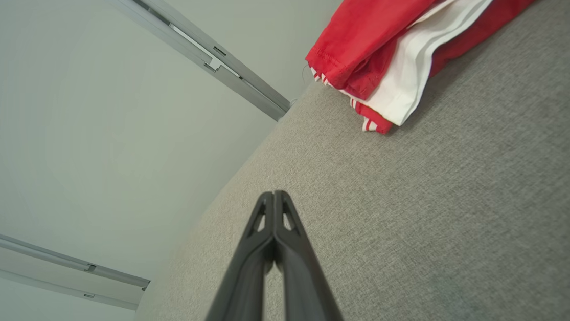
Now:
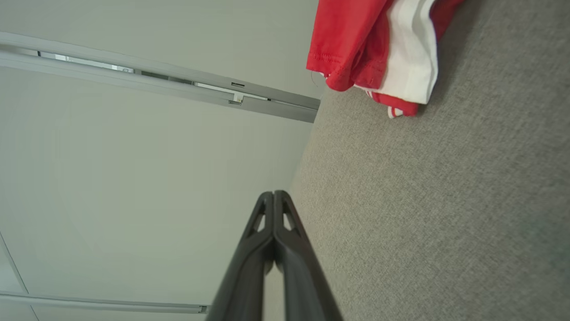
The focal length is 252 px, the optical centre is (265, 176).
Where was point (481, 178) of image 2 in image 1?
[422, 197]
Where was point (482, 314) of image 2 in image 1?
[390, 302]
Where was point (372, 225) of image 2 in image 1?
[315, 215]
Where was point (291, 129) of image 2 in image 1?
[252, 118]
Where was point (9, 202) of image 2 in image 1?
out of view
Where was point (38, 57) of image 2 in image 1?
out of view
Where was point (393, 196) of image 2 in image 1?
[343, 195]
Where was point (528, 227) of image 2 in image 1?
[447, 241]
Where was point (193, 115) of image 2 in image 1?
[161, 61]
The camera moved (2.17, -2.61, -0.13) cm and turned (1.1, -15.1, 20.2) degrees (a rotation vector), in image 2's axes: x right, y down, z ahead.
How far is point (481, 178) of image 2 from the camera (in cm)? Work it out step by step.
Same point in image 1: (422, 197)
Lens distortion: small
With the camera's turn undone = (422, 197) rotated by (-1.1, 15.1, -20.2) degrees = (532, 125)
Parallax in y = 125 - 178 = -53 px
Pixels from centre = 125 - 176 = -51 px
Depth = (focal length * move down - pixels from centre * move ahead) / parallax = (252 * (-2.61) - (-51) * (-0.13)) / (-53) = (-657.72 - 6.63) / (-53) = -664.35 / (-53) = 12.5 cm
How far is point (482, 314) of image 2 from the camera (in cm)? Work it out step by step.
Same point in image 1: (390, 302)
Lens distortion: too large to triangulate
Estimated depth: about 11.3 cm
